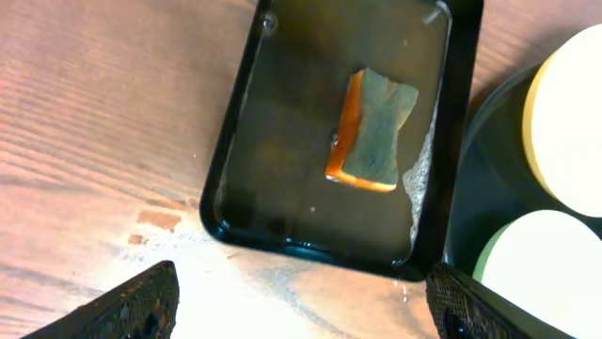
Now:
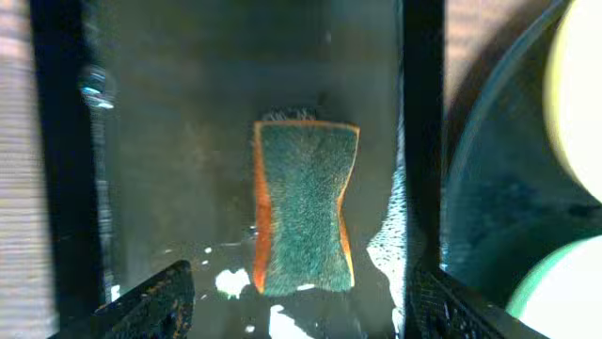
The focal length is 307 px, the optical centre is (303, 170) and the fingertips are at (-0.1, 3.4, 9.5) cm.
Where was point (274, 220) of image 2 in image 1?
[361, 124]
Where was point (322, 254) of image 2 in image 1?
[382, 159]
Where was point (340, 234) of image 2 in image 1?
[395, 153]
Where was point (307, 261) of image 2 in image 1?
[373, 159]
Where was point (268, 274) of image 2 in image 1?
[349, 157]
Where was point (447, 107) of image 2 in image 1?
[469, 102]
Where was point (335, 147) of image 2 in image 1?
[404, 96]
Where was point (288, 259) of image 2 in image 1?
[363, 153]
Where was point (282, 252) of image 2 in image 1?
[361, 147]
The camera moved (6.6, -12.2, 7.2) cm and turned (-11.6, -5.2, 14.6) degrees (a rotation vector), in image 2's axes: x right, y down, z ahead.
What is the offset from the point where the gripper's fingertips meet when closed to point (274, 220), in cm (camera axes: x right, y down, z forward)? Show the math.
Match in image 1: (361, 124)
Lens distortion: small
With the camera's turn undone = (361, 124) rotated by (11.6, 5.2, -14.6) degrees = (372, 38)
Shift in y = 38 - 220 = -182 px
Pixels from centre = 38 - 170 = -132 px
Depth = (focal length · move down - pixels from centre · move ahead) / shift = (307 · (-12.2) - (-132) · 7.2) / (-182) = (-3745.4 - (-950.4)) / (-182) = -2795 / (-182) = 15.4 cm
Right of the camera = (x - centre x) · depth / focal length = (274 - 303) · 15.4 / 307 = -1.5 cm
Down from the camera = (y - centre y) · depth / focal length = (220 - 170) · 15.4 / 307 = 2.5 cm
From the fingertips = (right, down, depth) - fingertips = (-1.5, 2.5, 15.4) - (-0.1, 3.4, 9.5) = (-1.4, -0.9, 5.9) cm
Would closing now pinch that exact spot? no
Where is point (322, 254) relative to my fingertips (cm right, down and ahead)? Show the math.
Match in image 1: (382, 159)
Lens distortion: small
With the camera's turn undone = (382, 159) rotated by (11.6, 5.2, -14.6) degrees = (402, 70)
Shift in y = 70 - 254 = -184 px
Pixels from centre = 70 - 170 = -100 px
Depth = (focal length · move down - pixels from centre · move ahead) / shift = (307 · (-12.2) - (-100) · 7.2) / (-184) = (-3745.4 - (-720)) / (-184) = -3025.4 / (-184) = 16.4 cm
Right of the camera = (x - centre x) · depth / focal length = (322 - 303) · 16.4 / 307 = 1.0 cm
Down from the camera = (y - centre y) · depth / focal length = (254 - 170) · 16.4 / 307 = 4.5 cm
From the fingertips = (right, down, depth) - fingertips = (1.0, 4.5, 16.4) - (-0.1, 3.4, 9.5) = (1.1, 1.1, 6.9) cm
Would closing now pinch that exact spot? no
